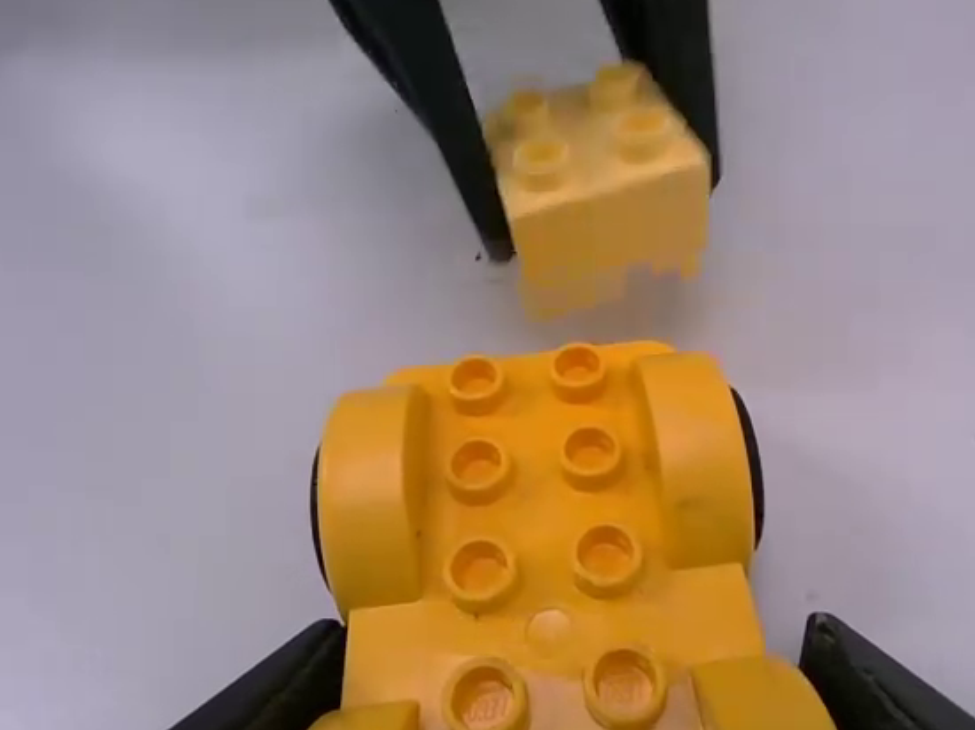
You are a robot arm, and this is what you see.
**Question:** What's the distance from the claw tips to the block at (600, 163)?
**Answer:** Measured from the fingertips, the block at (600, 163) is 76 millimeters away.

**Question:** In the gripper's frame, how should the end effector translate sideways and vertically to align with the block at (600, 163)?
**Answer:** To line the gripper up with the block at (600, 163) in its own frame, it should move 4 millimeters right and 58 millimeters up.

